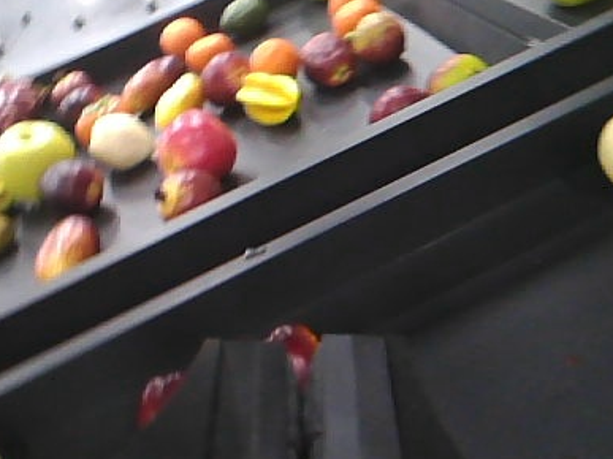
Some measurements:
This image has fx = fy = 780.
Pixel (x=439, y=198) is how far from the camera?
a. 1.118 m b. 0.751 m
b.
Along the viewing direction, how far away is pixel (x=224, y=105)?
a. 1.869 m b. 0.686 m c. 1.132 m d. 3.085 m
c.
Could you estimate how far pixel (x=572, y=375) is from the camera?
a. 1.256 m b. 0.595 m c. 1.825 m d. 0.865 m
b.
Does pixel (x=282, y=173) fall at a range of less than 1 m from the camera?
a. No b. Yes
b.
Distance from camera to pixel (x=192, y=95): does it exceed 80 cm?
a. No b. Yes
b.
